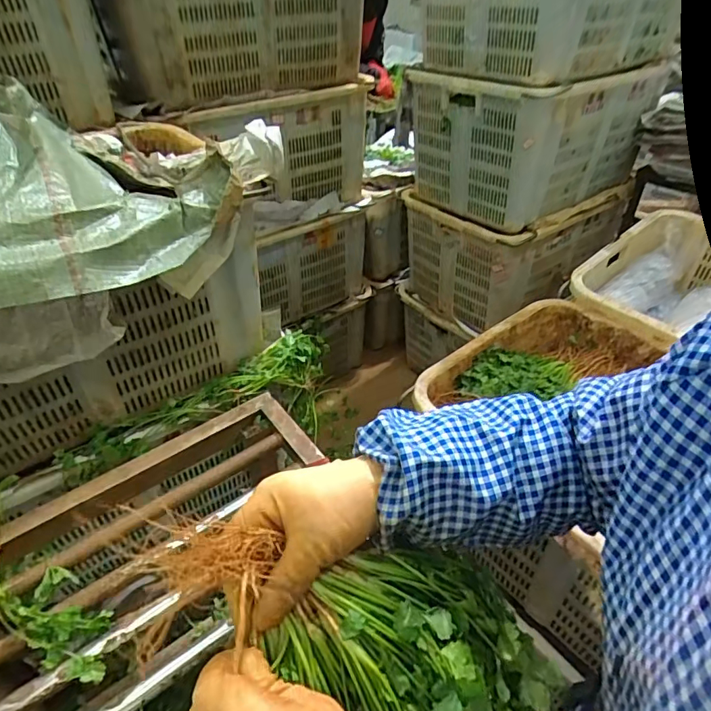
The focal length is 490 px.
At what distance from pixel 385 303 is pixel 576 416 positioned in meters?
1.641

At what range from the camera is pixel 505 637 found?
36.1cm

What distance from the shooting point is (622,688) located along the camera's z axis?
254 mm

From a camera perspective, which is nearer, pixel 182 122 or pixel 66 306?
pixel 66 306

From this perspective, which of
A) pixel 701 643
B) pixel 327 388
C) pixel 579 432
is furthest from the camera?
pixel 327 388

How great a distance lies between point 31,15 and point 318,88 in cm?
72.0

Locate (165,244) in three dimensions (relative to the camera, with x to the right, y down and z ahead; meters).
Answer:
(-0.242, -0.142, 0.630)

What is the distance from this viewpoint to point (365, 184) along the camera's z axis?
1788mm

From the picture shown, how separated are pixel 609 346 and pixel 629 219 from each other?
90.7cm

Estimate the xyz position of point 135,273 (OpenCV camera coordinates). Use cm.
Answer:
(-26.4, -9.9, 59.3)

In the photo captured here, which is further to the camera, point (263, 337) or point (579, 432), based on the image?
point (263, 337)

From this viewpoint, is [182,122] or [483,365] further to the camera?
[182,122]

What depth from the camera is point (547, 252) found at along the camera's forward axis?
1.485m

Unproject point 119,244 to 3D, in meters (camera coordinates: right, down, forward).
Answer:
(-0.277, -0.130, 0.579)

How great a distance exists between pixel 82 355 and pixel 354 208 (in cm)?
115.7

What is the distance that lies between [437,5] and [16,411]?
1343mm

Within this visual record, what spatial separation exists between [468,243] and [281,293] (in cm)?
60.7

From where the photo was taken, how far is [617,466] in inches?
13.13

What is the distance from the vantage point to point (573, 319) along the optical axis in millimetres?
1057

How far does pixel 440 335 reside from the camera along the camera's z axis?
1.739 meters

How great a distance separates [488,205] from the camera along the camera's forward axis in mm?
1395

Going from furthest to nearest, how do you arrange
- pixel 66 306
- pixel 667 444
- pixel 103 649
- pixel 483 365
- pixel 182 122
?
pixel 182 122 → pixel 483 365 → pixel 66 306 → pixel 103 649 → pixel 667 444

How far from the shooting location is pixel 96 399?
2.500 ft
